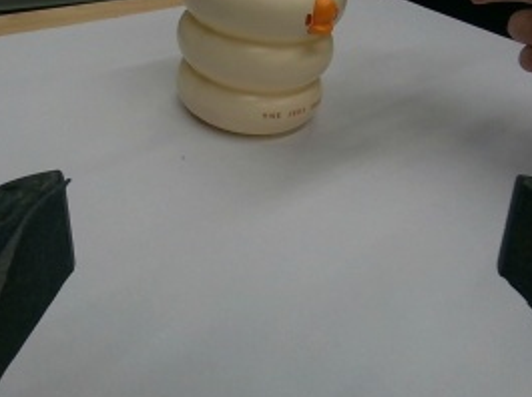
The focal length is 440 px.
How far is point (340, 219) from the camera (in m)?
0.24
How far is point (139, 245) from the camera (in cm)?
20.8
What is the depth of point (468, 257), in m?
0.23
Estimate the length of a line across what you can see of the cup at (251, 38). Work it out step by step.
Physical size ≈ 9.6 cm
Endpoints: (177, 36), (331, 42)
Size in pixels = sqrt((331 - 177)^2 + (42 - 36)^2) = 154 px
